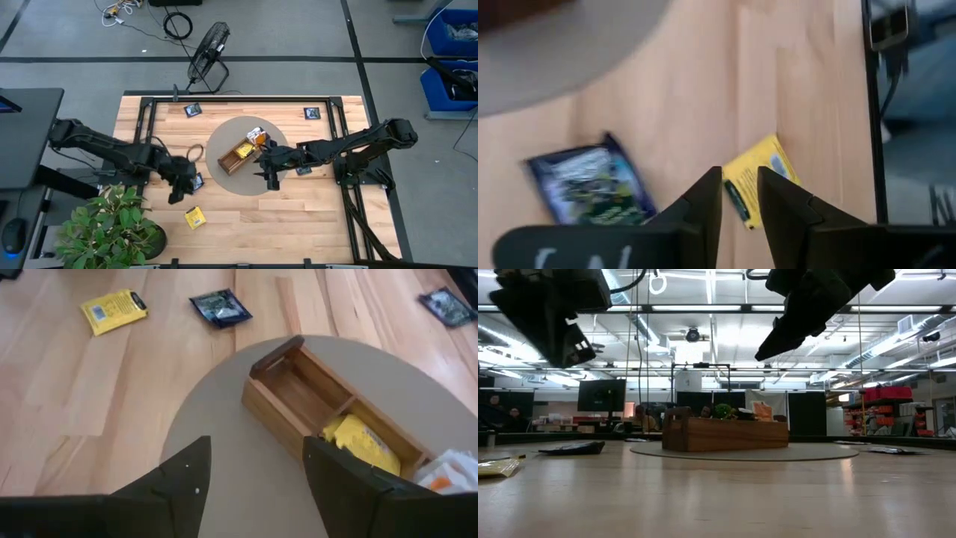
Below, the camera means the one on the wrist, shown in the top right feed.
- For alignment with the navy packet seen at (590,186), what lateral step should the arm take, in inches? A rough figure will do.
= 4 to the left
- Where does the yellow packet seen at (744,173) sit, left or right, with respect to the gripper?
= right
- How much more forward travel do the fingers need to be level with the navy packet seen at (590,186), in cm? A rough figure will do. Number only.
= 5
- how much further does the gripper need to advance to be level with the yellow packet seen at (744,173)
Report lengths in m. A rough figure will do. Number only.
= 0.10
